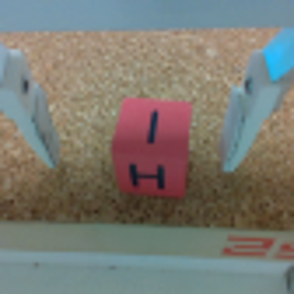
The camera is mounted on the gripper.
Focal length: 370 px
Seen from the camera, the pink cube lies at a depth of 15.7 centimeters.
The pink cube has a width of 3.1 centimeters.
